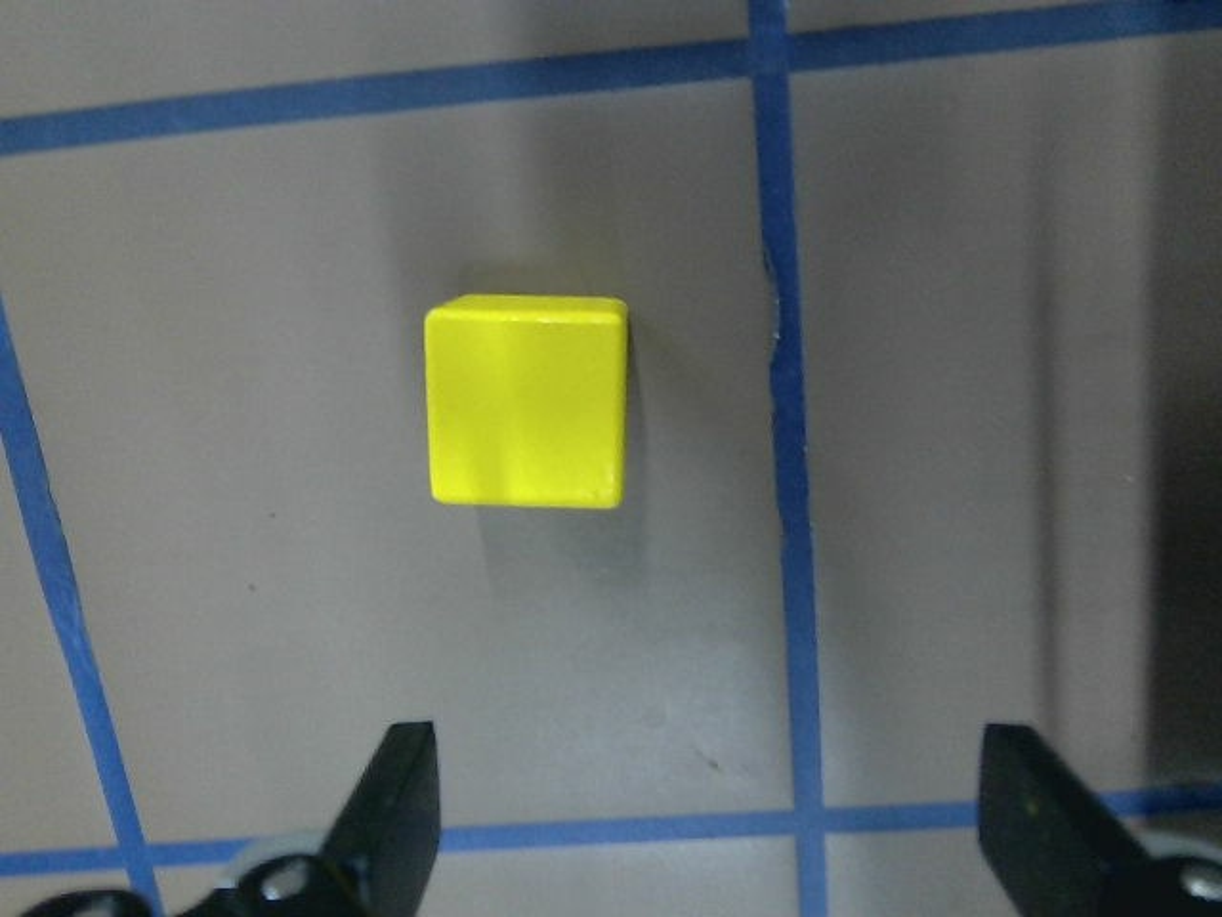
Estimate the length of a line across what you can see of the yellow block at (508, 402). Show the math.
Actual size ~ 5.1 cm
Opposite edges: (426, 402), (627, 402)
Size in the image = 627 - 426 = 201 px
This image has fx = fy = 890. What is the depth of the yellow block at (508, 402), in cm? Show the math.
Depth = focal length * actual size / size in the image = 890 * 5.1 / 201 = 22.6 cm
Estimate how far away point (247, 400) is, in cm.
27.8
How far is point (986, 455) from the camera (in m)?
0.28
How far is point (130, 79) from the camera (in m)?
0.25
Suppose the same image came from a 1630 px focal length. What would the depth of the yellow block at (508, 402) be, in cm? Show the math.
Depth = focal length * actual size / size in the image = 1630 * 5.1 / 201 = 41.4 cm
